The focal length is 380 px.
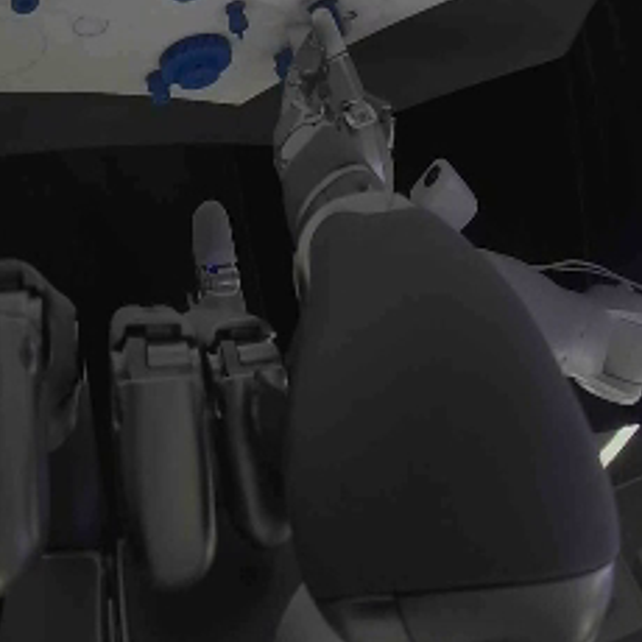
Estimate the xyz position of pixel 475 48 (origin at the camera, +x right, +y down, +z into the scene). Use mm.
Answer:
(215, -293, 431)

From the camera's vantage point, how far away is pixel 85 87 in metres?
0.246

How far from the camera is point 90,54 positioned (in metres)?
0.204

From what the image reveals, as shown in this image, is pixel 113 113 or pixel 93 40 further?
pixel 113 113

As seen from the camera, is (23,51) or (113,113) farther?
(113,113)

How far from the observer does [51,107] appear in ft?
0.829

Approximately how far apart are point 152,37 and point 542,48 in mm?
579

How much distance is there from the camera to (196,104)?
0.385 m

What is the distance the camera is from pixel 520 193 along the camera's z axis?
1.155m

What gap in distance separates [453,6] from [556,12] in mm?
173

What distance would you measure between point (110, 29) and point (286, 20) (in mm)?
137

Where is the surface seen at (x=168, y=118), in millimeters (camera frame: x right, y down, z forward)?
(-183, -192, 400)

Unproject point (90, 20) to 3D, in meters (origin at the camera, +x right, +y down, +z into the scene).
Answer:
(-0.137, -0.139, 0.166)

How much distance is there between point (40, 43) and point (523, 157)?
53.83 inches

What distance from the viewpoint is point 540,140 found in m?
1.141

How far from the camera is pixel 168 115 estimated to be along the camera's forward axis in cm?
39.4

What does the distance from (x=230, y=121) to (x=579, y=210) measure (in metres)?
1.241

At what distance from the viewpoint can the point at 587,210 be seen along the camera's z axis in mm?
1122

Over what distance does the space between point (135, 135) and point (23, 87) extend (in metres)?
0.218

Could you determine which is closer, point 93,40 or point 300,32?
point 93,40

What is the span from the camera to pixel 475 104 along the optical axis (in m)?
1.154
